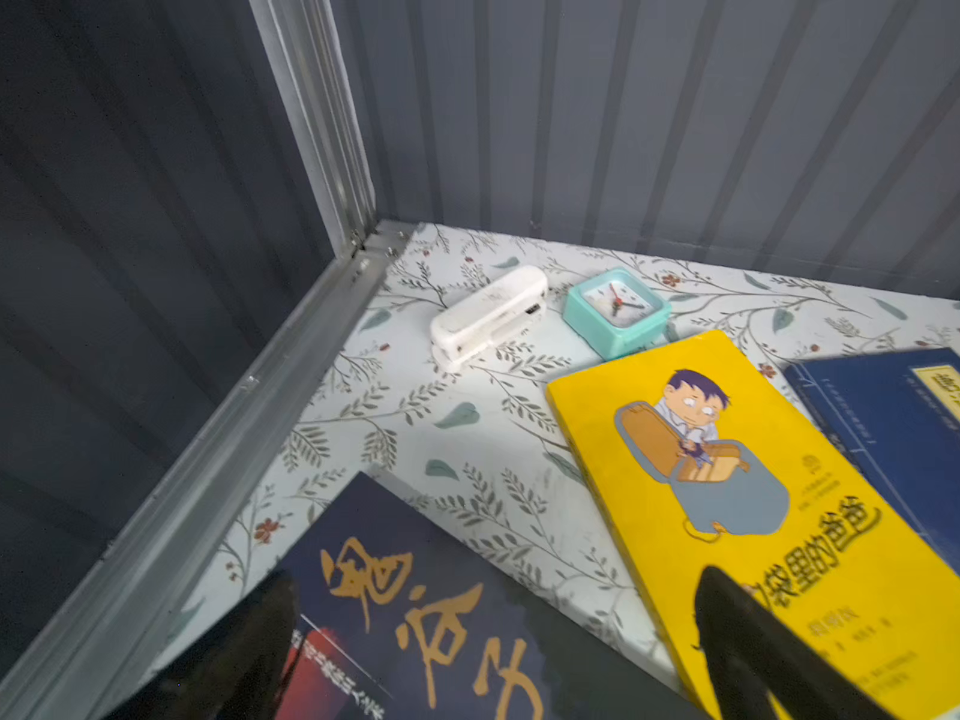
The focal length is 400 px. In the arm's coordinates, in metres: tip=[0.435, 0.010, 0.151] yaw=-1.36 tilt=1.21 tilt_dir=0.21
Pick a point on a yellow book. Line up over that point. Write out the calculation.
Yellow book: pixel (719, 481)
Spot straight below the gripper: (493, 670)
Gap right in the image ≈ 0.134 m
Gap up in the image ≈ 0.084 m
Image right, in the arm's axes = (cos(yaw), sin(yaw)) = (cos(-1.36), sin(-1.36)) = (0.209, -0.978)
Image up, in the arm's axes = (-sin(yaw), cos(yaw)) = (0.978, 0.209)
Move = gap right × image right + gap up × image up = 0.134 × (0.209, -0.978) + 0.084 × (0.978, 0.209) = (0.110, -0.113) m
New position = tip + move = (0.435, 0.010) + (0.110, -0.113) = (0.545, -0.103) m
Length of the move = √(0.110² + (-0.113)²) = 0.158 m
Lined up already (within 0.02 m)? 0.158 ≥ 0.02, so no
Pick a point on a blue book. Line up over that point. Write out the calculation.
Blue book: pixel (947, 451)
Spot straight below the gripper: (493, 670)
Gap right in the image ≈ 0.288 m
Gap up in the image ≈ 0.104 m
Image right, in the arm's axes = (cos(yaw), sin(yaw)) = (cos(-1.36), sin(-1.36)) = (0.209, -0.978)
Image up, in the arm's axes = (-sin(yaw), cos(yaw)) = (0.978, 0.209)
Move = gap right × image right + gap up × image up = 0.288 × (0.209, -0.978) + 0.104 × (0.978, 0.209) = (0.162, -0.260) m
New position = tip + move = (0.435, 0.010) + (0.162, -0.260) = (0.597, -0.250) m
Length of the move = √(0.162² + (-0.260)²) = 0.306 m
Lined up already (within 0.02 m)? 0.306 ≥ 0.02, so no
